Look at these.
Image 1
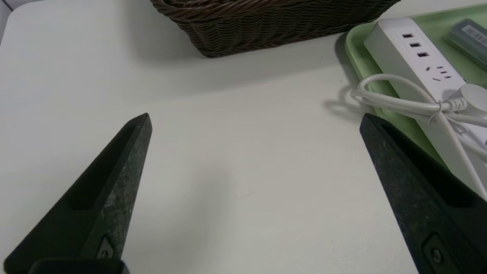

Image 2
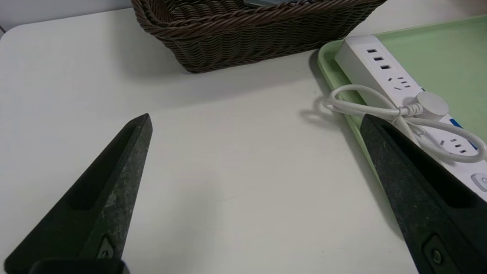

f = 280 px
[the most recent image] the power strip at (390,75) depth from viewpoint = 31.2 centimeters
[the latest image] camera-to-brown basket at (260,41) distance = 32.8 centimeters
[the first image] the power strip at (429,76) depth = 27.2 centimeters
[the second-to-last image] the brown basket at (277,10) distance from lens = 26.4 centimeters
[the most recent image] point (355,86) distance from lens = 31.3 centimeters
